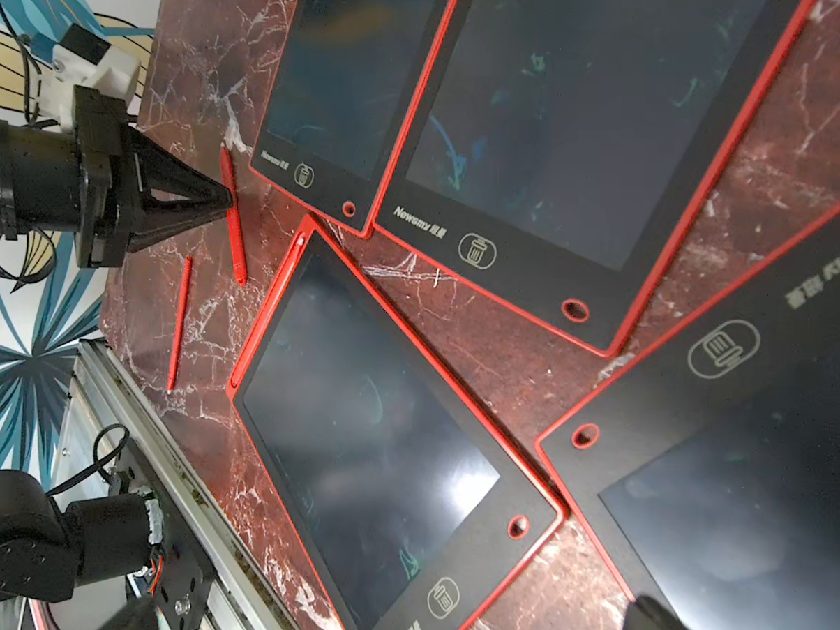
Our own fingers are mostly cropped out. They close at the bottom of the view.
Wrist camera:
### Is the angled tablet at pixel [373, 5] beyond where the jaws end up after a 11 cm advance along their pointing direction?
Yep

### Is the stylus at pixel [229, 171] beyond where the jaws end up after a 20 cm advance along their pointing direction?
Yep

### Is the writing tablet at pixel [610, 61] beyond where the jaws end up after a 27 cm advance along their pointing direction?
Nope

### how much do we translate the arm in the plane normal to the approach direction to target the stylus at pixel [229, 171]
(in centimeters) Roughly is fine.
13 cm left / 4 cm up

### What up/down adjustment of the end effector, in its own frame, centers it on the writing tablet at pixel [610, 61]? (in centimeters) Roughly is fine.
10 cm up

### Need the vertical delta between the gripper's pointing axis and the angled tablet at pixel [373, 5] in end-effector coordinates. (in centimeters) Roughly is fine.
13 cm up

